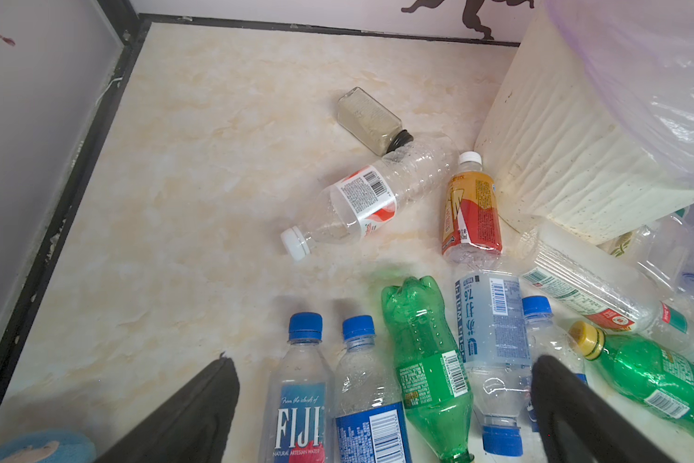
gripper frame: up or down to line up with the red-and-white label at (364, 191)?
Down
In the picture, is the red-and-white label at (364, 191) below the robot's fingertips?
No
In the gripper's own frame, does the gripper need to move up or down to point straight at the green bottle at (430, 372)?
Down
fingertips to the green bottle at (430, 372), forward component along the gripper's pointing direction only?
10.9 centimetres
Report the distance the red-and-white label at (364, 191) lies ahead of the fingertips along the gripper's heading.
23.3 centimetres
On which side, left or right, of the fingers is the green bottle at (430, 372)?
Right
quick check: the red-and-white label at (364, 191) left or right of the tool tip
Left
